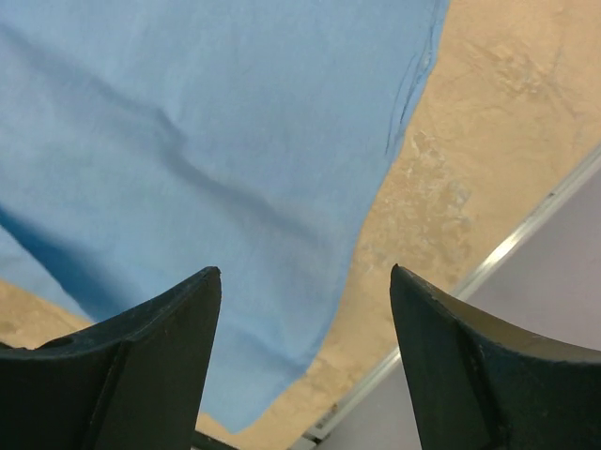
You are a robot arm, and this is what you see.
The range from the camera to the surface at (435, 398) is 95 mm.
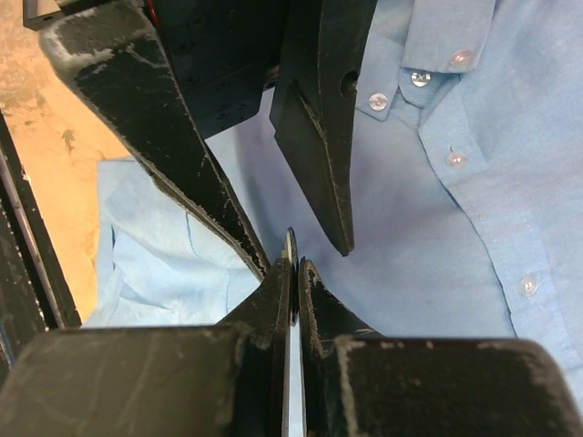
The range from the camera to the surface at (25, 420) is 29 mm.
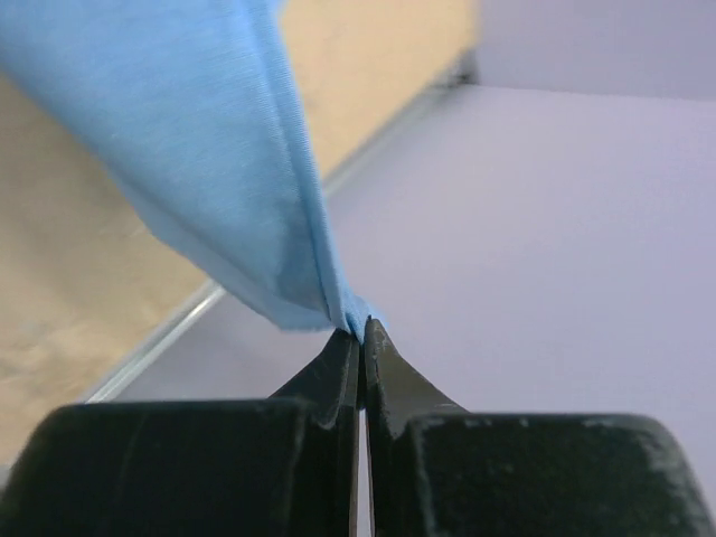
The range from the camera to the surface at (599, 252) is 359 mm.
